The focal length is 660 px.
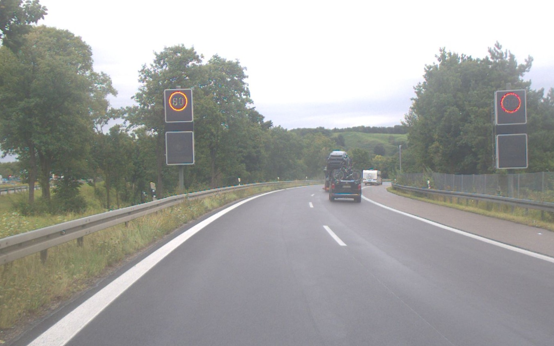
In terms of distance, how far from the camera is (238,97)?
6467 centimetres

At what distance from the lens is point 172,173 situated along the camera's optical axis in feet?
126

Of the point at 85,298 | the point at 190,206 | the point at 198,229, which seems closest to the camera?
the point at 85,298

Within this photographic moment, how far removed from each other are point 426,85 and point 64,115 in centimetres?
3946

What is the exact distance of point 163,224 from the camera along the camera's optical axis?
53.7 ft

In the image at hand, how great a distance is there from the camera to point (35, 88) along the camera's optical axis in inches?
1303

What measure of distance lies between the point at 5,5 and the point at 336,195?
1231 inches

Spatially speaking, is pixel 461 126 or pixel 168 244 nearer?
pixel 168 244

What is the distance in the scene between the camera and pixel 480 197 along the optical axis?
3351 centimetres

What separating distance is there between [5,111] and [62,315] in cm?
2908

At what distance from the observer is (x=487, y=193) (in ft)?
120

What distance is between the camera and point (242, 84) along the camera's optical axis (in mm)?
65775

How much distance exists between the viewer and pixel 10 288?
302 inches

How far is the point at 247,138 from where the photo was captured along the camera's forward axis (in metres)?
65.2

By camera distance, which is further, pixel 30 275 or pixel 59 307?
pixel 30 275

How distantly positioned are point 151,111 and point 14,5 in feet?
97.0

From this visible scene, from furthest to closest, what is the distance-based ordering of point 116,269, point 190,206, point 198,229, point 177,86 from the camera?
point 177,86, point 190,206, point 198,229, point 116,269

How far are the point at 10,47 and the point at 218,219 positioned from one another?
13.4 metres

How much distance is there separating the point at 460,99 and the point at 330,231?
3830cm

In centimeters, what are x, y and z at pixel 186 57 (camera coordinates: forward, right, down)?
(3700, -507, -619)

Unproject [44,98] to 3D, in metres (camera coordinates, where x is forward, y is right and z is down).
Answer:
(32.71, -11.57, -3.54)

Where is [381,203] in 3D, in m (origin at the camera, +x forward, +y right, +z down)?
(38.68, 6.04, 1.70)

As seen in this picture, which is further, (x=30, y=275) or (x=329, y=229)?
(x=329, y=229)
